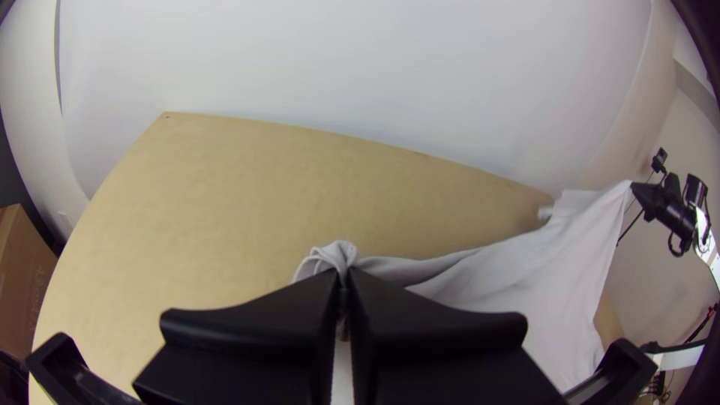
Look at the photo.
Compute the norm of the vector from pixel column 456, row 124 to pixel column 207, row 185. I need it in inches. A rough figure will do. 22
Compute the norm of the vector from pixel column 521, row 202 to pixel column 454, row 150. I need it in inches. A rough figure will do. 10
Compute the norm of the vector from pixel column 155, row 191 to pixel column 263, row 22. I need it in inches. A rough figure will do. 14
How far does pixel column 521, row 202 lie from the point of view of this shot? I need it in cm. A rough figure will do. 60
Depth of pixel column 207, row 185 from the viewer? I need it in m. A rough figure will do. 0.34
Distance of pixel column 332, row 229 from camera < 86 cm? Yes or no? Yes
